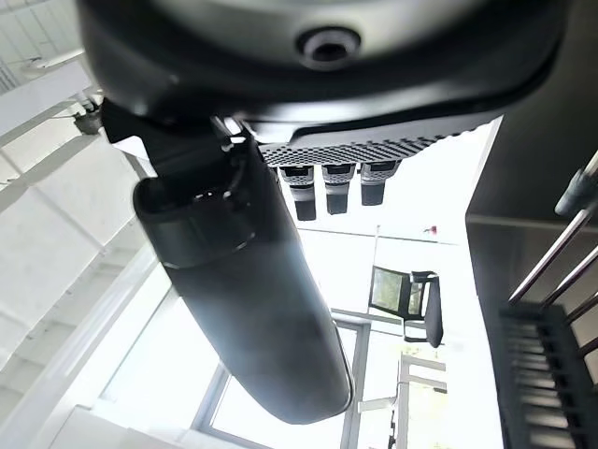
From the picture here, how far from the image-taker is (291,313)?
0.231 feet

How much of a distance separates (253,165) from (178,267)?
0.028 metres

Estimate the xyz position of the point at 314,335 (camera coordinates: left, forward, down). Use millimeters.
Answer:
(-4, 75, 27)

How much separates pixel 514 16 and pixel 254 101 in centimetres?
4.2

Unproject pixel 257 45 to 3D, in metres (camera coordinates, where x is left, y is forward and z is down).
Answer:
(0.006, 0.042, -0.028)

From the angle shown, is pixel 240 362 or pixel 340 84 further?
pixel 240 362

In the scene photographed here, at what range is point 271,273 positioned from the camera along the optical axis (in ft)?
0.215

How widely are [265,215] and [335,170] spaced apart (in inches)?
4.12

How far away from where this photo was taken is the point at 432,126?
0.187 ft

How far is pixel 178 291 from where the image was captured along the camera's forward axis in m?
0.068

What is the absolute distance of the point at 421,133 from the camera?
0.060 metres

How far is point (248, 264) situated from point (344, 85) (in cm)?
4.0

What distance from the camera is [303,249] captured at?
0.074 m

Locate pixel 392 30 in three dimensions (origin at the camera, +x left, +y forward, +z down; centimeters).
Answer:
(-1.4, 4.1, -3.0)

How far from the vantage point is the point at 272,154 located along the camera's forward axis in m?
0.083

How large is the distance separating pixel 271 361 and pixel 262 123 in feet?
0.193

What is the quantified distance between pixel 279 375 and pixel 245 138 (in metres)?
0.062

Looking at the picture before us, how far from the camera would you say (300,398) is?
8.2cm

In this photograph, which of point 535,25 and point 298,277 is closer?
point 535,25

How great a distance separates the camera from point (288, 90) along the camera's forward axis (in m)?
0.047

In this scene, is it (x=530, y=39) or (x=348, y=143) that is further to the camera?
(x=348, y=143)
